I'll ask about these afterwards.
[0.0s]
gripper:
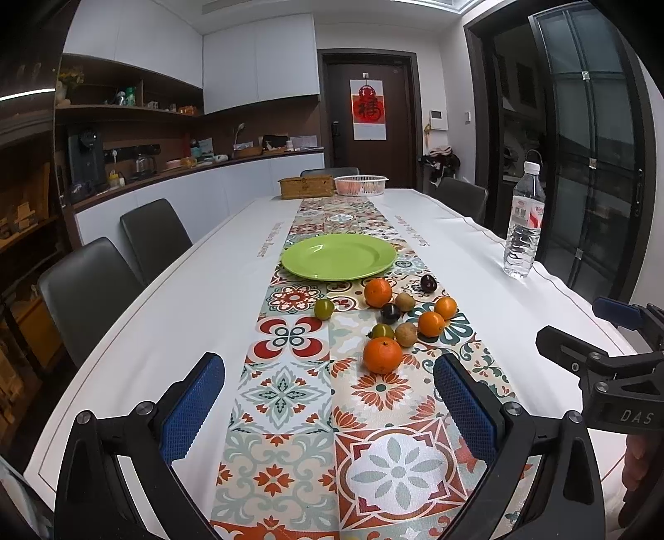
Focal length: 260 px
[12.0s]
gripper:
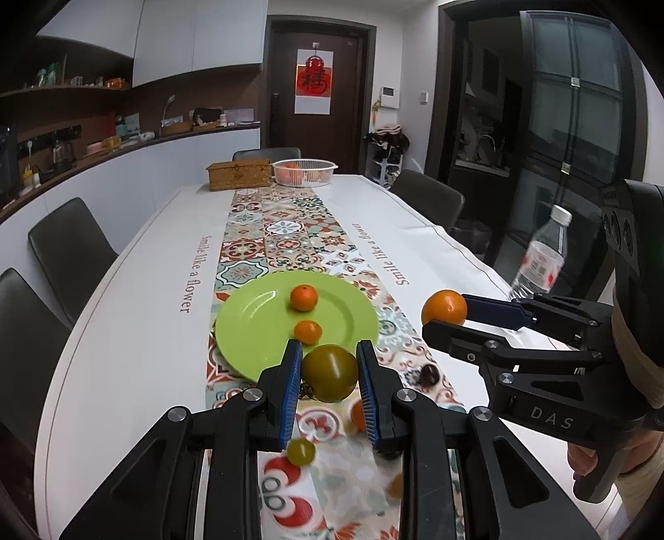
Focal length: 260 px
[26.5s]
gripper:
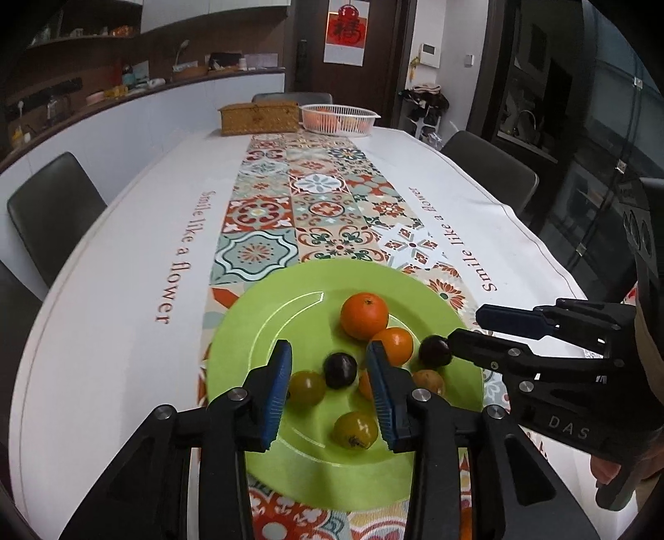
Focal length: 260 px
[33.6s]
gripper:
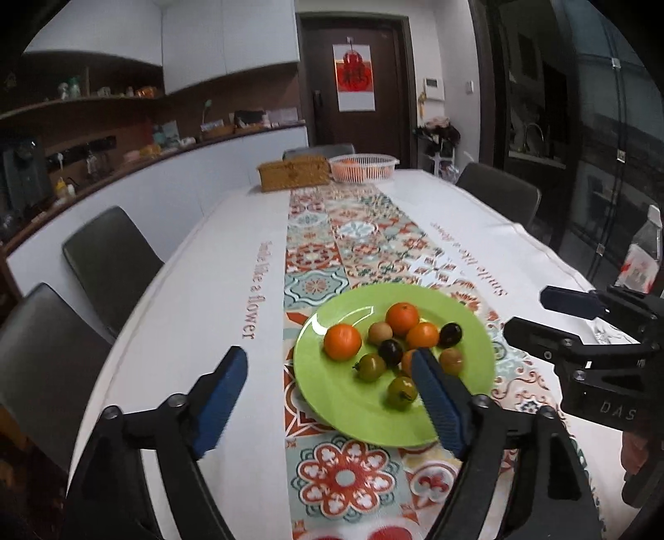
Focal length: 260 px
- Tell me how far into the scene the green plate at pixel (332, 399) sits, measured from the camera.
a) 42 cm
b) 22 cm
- b
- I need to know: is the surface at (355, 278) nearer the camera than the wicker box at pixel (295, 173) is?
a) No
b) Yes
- b
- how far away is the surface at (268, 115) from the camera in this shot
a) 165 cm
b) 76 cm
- a
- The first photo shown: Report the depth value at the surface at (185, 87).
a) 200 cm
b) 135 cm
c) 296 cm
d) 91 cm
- b
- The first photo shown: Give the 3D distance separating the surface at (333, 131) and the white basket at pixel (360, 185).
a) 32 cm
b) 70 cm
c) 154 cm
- c
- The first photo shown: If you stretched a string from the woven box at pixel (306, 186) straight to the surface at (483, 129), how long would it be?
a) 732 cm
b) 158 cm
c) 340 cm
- b
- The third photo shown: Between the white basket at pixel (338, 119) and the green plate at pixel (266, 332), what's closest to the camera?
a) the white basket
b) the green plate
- b
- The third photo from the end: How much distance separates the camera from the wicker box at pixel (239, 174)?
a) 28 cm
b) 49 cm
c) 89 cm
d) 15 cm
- c
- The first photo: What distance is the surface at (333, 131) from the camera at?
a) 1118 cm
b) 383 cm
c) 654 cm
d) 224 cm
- d
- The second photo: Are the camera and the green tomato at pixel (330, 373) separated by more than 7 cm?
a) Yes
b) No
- a
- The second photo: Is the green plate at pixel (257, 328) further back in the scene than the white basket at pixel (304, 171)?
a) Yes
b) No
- b
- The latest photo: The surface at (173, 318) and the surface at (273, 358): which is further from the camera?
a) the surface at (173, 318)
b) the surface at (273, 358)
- a
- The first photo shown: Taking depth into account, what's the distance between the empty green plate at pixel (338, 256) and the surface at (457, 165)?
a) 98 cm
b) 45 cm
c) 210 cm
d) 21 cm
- c
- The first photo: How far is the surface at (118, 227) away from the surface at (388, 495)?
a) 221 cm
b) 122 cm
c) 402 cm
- b
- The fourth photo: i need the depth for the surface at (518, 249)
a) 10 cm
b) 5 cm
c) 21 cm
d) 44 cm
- d
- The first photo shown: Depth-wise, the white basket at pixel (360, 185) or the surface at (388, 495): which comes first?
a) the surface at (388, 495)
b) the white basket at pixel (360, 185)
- a
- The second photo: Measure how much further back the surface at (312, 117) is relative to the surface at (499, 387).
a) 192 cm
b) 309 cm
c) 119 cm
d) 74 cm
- a
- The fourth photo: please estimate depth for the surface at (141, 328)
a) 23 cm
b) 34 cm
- b
